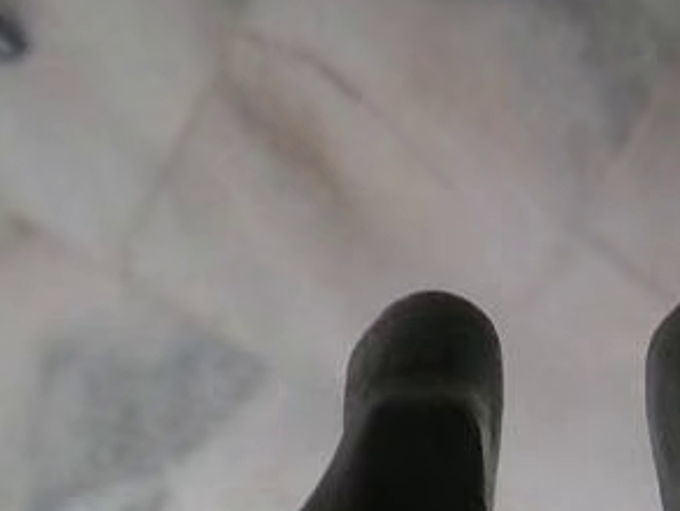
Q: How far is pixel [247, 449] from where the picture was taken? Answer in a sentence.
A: I'd estimate 68.5 centimeters.
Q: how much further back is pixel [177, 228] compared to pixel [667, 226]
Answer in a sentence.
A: It's 10.8 centimeters farther away.
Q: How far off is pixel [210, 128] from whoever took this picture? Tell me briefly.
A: 67.9 centimeters, roughly.
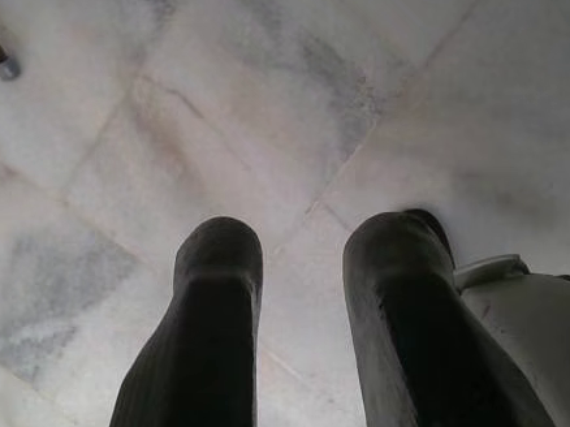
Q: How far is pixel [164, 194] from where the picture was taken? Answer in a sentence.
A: I'd estimate 64.3 centimeters.
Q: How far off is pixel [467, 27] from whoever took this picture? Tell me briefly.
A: 58.4 centimeters, roughly.
